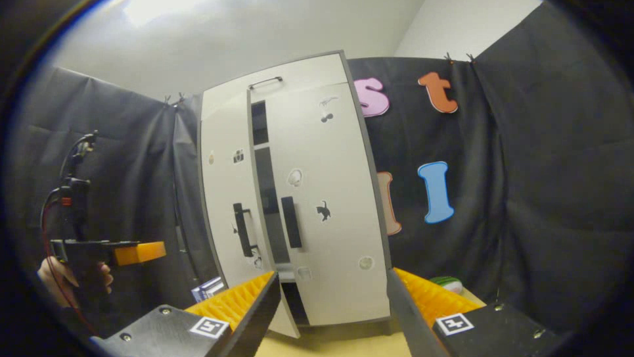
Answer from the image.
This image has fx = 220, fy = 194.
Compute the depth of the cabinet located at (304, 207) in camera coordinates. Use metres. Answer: 0.560 metres
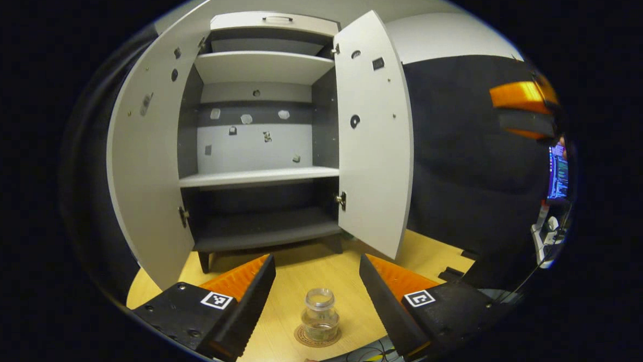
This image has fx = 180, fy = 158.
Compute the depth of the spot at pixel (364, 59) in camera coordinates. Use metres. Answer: 0.332 metres
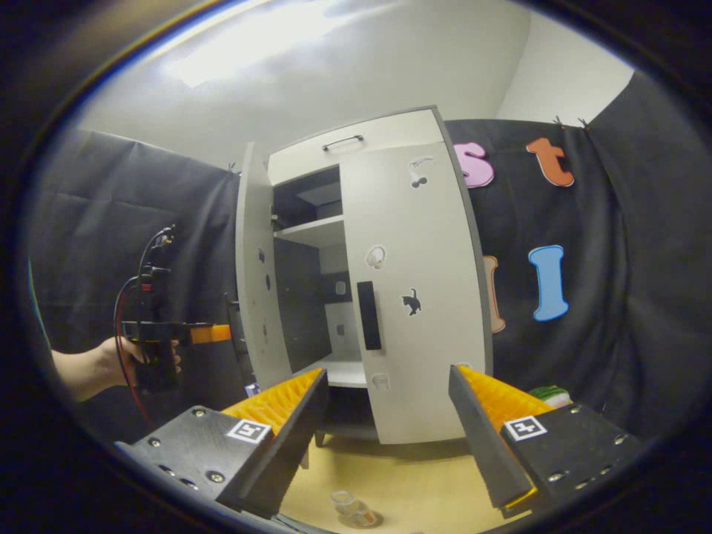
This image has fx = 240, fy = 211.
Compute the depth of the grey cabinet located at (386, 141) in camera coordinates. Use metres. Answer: 0.518 metres
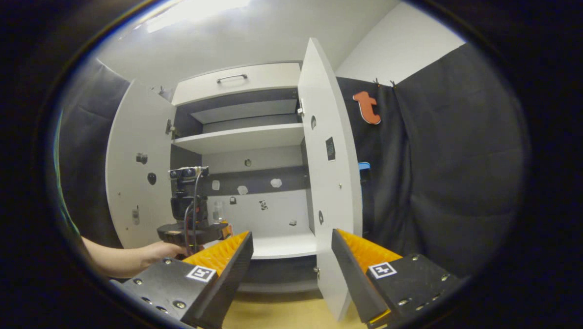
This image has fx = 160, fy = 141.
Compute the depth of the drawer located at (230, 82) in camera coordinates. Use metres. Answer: 0.463 metres
